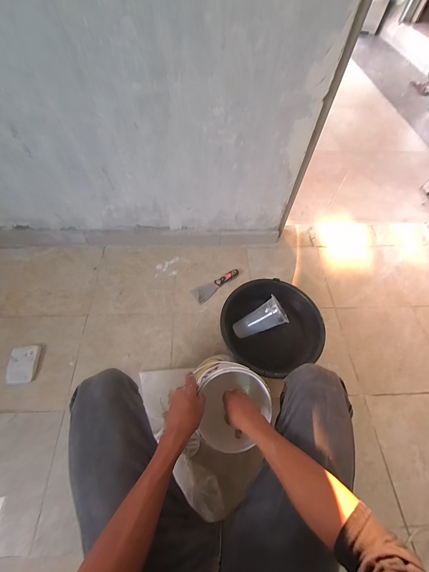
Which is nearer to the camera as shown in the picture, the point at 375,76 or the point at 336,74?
the point at 336,74

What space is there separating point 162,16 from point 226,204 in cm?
47.0

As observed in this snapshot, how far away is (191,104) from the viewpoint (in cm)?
59.5

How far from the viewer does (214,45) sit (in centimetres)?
50.8

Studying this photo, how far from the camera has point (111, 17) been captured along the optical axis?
0.463 m

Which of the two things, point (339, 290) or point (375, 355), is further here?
point (339, 290)

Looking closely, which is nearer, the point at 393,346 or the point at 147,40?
the point at 147,40

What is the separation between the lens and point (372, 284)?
94.2 cm

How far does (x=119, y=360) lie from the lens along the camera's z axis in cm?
76.0

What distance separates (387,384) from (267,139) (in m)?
0.803

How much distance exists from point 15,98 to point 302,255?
96.8 centimetres

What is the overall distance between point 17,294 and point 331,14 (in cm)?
114.6

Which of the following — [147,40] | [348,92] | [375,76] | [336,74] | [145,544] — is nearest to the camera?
[145,544]

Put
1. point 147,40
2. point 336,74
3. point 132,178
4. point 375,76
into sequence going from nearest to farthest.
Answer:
point 147,40, point 336,74, point 132,178, point 375,76

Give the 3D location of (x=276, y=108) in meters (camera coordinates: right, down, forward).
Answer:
(0.156, -0.445, 0.609)

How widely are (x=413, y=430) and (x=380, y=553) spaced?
1.834ft

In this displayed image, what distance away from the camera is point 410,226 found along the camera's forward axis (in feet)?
3.569

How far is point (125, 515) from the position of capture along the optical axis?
0.343 meters

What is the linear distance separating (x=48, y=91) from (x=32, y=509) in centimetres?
98.7

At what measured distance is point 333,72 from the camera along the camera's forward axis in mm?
553

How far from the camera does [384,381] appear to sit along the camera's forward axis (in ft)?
2.435

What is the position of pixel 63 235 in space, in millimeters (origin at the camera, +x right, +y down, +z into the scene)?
(-564, -187, 903)

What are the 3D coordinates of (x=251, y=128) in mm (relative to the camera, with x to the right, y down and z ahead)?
(97, -416, 640)
